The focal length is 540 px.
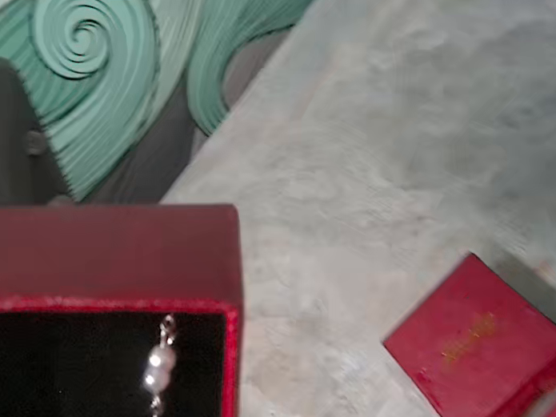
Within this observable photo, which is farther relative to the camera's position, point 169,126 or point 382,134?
point 169,126

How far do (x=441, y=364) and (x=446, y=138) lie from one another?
0.201 m

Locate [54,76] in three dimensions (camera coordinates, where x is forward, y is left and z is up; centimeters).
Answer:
(63.0, 26.9, 14.7)

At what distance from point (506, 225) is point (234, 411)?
0.370 meters

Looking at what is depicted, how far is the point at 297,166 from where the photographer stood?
578mm

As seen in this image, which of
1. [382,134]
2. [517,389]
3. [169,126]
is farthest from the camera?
[169,126]

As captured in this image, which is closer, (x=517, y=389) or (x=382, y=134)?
(x=517, y=389)

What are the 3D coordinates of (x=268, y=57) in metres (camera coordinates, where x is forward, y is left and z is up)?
(0.778, 0.017, 0.198)

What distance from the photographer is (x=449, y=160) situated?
47.0 centimetres

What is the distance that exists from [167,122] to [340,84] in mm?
255

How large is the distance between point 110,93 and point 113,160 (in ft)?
0.275

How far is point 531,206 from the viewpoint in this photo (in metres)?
0.409

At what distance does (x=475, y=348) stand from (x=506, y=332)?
2.0 centimetres

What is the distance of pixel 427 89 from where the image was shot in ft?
1.713

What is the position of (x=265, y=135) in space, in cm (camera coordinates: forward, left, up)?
(63.6, 1.8, 7.8)

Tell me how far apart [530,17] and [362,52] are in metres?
0.166

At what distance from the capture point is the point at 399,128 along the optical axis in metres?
0.518

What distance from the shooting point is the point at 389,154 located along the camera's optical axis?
512 millimetres

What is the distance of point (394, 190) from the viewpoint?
0.486 metres

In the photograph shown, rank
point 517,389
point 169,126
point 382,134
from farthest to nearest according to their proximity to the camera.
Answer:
point 169,126 > point 382,134 > point 517,389

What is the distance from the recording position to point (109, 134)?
0.695m

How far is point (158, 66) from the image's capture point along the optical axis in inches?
27.46
